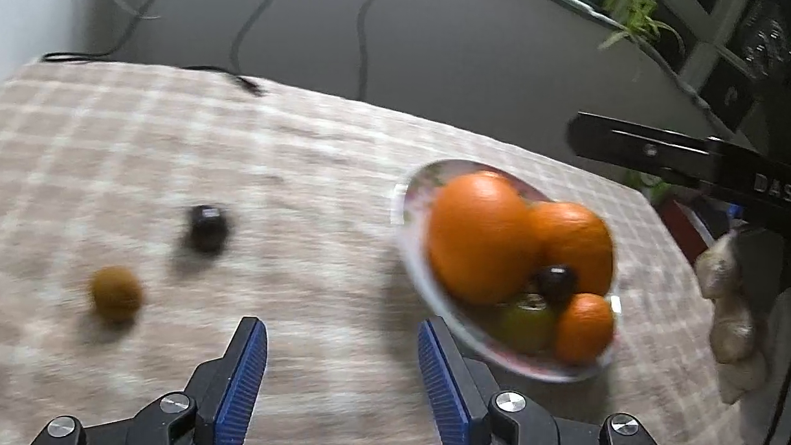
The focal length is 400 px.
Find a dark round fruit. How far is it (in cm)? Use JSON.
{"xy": [208, 229], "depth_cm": 19.9}
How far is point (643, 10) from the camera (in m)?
0.434
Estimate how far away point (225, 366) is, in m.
0.092
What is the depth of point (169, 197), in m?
0.221
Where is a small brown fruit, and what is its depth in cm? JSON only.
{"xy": [116, 294], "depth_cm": 15.1}
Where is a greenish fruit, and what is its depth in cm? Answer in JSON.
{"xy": [527, 323], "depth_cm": 18.3}
